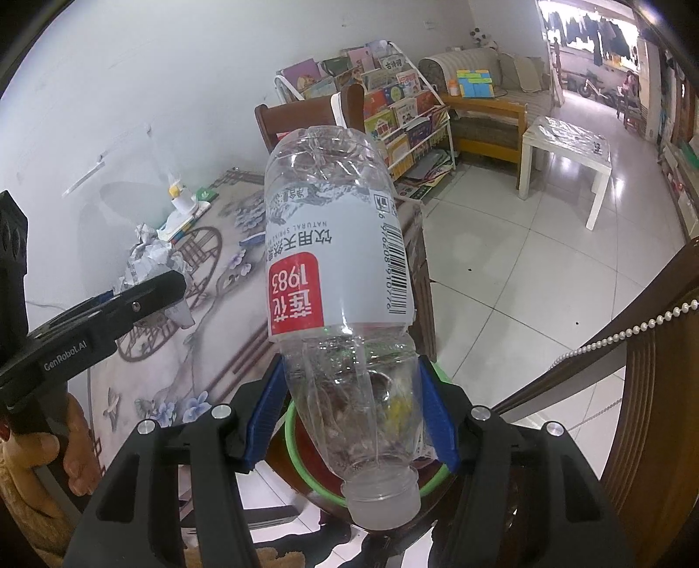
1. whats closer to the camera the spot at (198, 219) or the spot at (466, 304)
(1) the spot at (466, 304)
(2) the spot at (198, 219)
(2)
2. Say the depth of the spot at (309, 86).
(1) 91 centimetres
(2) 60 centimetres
(1)
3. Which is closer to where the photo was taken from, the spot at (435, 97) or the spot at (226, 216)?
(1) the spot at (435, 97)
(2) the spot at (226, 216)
(2)
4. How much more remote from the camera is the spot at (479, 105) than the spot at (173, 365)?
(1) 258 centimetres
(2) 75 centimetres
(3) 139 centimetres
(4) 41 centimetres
(2)
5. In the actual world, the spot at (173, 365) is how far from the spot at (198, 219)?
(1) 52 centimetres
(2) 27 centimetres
(1)
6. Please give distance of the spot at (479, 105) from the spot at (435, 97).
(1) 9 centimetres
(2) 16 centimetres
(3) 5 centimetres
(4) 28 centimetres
(4)
